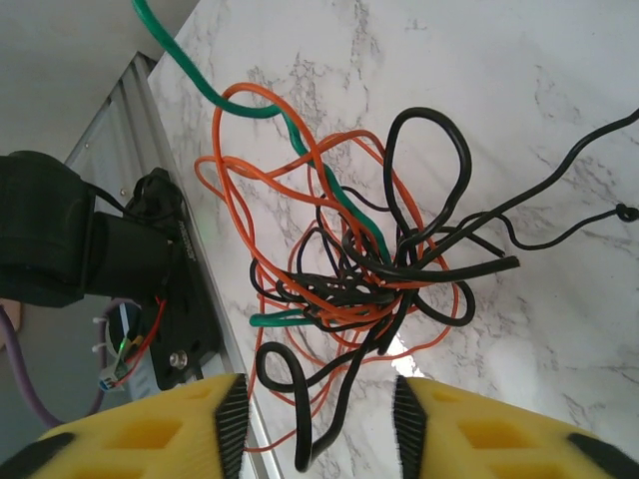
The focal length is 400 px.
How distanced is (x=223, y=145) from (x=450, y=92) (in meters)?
0.193

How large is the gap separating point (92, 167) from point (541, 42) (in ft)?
1.662

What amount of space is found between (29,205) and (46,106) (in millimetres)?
356

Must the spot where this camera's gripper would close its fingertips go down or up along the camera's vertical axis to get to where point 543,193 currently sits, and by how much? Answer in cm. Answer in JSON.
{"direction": "up", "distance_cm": 5.7}

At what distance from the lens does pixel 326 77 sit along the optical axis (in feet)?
0.892

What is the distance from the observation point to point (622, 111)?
0.525 ft

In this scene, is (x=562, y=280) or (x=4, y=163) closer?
(x=562, y=280)

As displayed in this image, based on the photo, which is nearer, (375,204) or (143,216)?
(375,204)

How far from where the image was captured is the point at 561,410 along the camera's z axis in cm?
15.0

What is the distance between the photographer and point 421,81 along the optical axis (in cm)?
22.3

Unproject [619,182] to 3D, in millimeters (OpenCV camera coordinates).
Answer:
(119, -24, 155)

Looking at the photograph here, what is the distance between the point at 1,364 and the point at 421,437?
0.627 metres

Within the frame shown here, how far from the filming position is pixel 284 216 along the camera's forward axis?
0.266 m

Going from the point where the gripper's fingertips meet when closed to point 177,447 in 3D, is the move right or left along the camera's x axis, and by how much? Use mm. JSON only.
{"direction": "left", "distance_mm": 22}

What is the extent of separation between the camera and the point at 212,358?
281 mm

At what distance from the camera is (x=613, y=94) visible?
0.536ft

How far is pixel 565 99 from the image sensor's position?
174mm

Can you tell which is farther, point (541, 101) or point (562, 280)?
point (541, 101)

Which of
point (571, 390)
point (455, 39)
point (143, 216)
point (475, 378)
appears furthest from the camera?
point (143, 216)

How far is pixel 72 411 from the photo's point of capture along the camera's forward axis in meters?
0.379

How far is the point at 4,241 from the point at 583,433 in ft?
0.873

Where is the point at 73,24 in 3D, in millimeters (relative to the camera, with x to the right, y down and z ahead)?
(-277, -245, 439)

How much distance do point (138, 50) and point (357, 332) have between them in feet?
1.550

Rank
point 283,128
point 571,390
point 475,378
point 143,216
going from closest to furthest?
point 571,390 < point 475,378 < point 283,128 < point 143,216

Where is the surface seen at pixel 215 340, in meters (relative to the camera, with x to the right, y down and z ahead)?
(-0.073, 0.068, 0.274)

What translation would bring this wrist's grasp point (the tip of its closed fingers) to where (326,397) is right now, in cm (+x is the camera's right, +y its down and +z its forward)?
(0.4, 4.9, 12.0)

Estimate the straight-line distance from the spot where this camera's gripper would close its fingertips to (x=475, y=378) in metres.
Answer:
0.105
